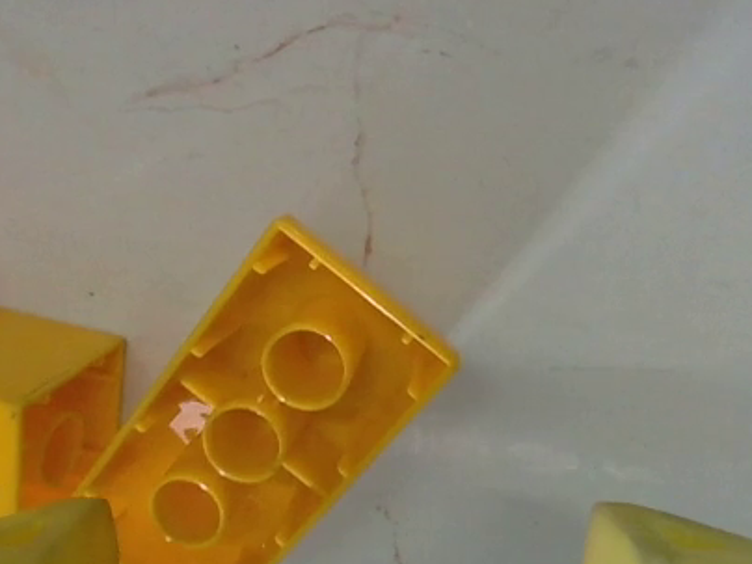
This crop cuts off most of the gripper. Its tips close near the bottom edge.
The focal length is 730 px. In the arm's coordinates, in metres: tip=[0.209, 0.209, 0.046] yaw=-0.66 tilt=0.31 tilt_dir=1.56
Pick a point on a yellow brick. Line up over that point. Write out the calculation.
Yellow brick: pixel (272, 425)
Spot straight below the gripper: (373, 479)
Gap right in the picture ≈ -0.015 m
Gap up in the picture ≈ 0.008 m
Picture right, in the arm's axes = (cos(yaw), sin(yaw)) = (cos(-0.66), sin(-0.66)) = (0.790, -0.613)
Picture up, in the arm's axes = (-sin(yaw), cos(yaw)) = (0.613, 0.790)
Move = gap right × picture right + gap up × picture up = -0.015 × (0.790, -0.613) + 0.008 × (0.613, 0.790) = (-0.007, 0.016) m
Goal = tip + move = (0.209, 0.209) + (-0.007, 0.016) = (0.202, 0.225) m
Length of the move = √((-0.007)² + 0.016²) = 0.017 m
Lined up before moving (within 0.02 m)? 0.017 < 0.02, so yes
